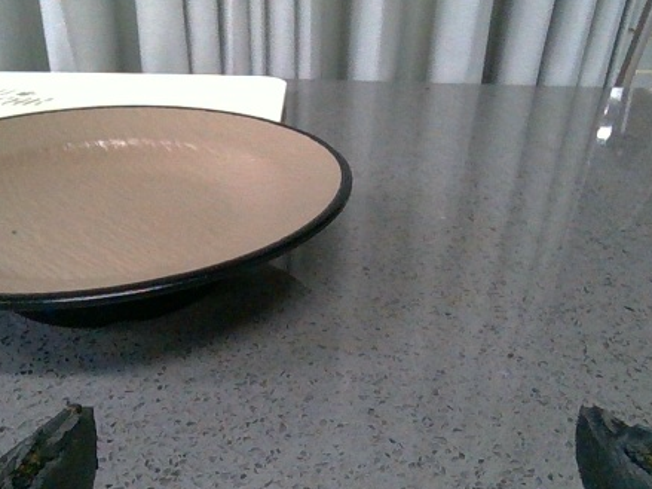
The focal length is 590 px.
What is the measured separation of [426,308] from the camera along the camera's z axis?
26.6 centimetres

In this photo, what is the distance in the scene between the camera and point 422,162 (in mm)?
452

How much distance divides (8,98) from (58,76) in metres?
0.094

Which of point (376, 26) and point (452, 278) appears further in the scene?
point (376, 26)

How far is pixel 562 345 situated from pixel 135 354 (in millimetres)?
171

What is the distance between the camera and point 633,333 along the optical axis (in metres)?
0.257

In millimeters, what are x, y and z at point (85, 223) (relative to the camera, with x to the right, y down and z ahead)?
(-120, -11, 288)

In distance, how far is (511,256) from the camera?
0.320m

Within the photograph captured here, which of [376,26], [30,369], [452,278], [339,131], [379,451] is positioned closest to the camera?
[379,451]

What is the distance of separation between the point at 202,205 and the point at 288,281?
0.202 feet

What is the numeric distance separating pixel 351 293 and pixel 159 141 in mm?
155

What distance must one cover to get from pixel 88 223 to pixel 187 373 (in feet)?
0.379

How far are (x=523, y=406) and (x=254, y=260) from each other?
10.8 cm

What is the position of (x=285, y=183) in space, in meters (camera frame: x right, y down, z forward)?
(-0.020, -0.030, 0.292)

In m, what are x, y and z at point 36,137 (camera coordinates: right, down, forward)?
(-0.166, -0.062, 0.331)

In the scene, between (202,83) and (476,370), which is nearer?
(476,370)

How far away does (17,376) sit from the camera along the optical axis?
0.206 meters

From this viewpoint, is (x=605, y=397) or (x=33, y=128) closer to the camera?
(x=605, y=397)

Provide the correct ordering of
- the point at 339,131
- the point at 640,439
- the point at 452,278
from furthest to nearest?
the point at 339,131
the point at 452,278
the point at 640,439

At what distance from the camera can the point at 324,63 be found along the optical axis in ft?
2.334

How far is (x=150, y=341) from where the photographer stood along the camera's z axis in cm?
23.1

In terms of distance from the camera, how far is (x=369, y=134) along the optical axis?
0.518m

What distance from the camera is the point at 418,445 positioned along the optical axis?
18.9cm
